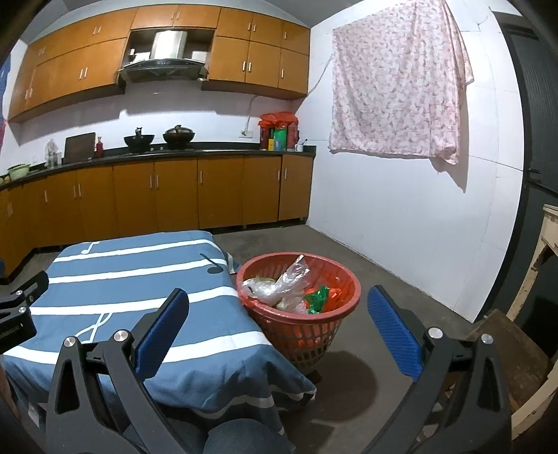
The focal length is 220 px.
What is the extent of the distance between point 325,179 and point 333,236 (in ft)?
1.810

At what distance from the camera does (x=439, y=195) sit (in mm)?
1020

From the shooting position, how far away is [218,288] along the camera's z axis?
40.1cm

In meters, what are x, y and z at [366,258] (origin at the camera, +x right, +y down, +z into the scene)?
(0.712, 0.259, 1.642)

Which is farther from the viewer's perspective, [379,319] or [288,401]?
[288,401]

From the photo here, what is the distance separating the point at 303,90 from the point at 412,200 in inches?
65.52

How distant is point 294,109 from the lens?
2.306m

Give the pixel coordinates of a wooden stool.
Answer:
(505,352)

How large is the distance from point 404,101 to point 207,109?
188.8 centimetres

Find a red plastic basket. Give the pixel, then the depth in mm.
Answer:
[334, 276], 538 mm

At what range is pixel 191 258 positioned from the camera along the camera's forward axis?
506 millimetres

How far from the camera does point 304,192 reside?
220.5 cm

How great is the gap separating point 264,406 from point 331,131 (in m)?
1.988

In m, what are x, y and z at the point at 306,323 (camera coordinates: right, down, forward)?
(0.047, 0.163, 0.339)

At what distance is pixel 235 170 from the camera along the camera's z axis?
1811 millimetres

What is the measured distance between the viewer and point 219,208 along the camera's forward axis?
6.111ft

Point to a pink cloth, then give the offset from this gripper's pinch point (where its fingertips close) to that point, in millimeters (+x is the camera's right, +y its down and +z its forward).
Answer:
[393, 87], offset (810, -1022, 990)

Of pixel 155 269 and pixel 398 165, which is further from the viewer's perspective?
pixel 398 165

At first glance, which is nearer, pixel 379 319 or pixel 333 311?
pixel 379 319

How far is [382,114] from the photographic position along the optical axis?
1.285m
